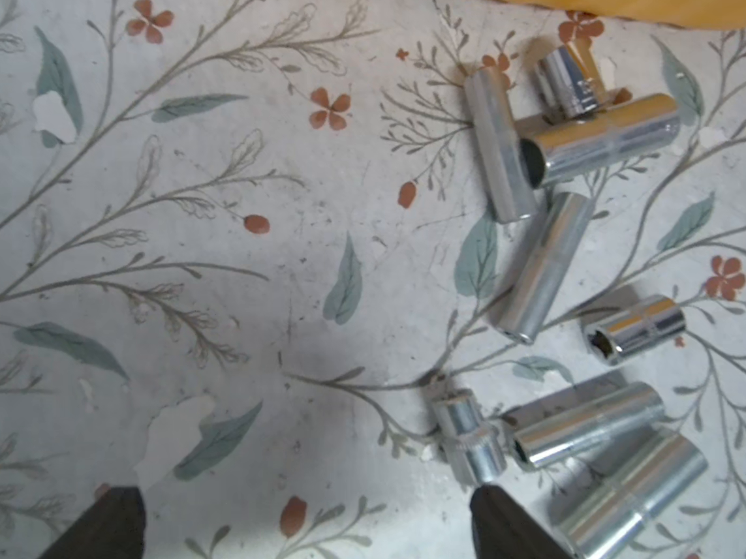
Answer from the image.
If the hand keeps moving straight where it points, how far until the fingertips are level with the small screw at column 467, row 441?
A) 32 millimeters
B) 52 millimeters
A) 32 millimeters
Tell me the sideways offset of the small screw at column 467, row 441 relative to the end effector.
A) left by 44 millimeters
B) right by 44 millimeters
B) right by 44 millimeters
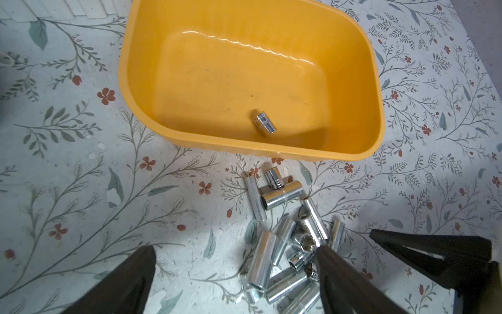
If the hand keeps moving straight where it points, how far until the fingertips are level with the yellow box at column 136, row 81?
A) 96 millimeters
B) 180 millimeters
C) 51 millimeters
A) 96 millimeters
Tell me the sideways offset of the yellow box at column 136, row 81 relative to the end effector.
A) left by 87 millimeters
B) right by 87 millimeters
A) left by 87 millimeters
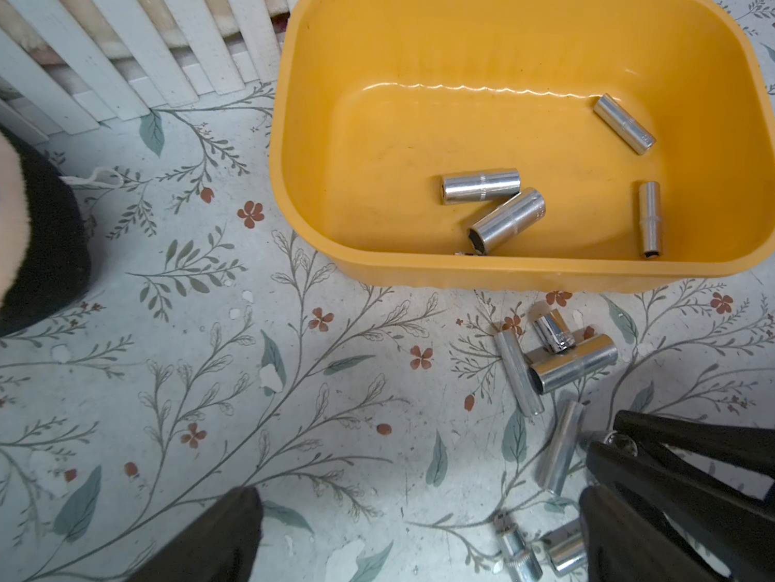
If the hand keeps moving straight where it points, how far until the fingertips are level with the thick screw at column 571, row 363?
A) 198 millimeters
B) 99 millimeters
B) 99 millimeters
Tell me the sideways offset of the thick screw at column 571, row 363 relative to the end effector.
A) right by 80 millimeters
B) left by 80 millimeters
A) right by 80 millimeters
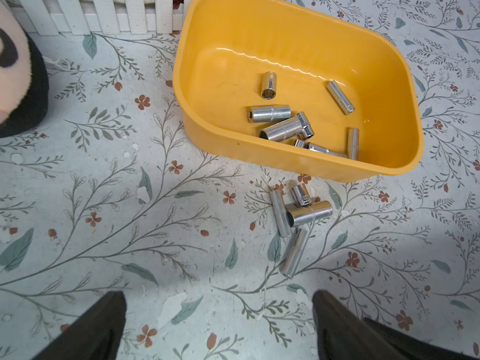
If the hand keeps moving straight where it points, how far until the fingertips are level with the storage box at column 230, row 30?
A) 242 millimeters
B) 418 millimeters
A) 242 millimeters
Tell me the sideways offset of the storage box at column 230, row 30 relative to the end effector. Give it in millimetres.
right by 8 millimeters
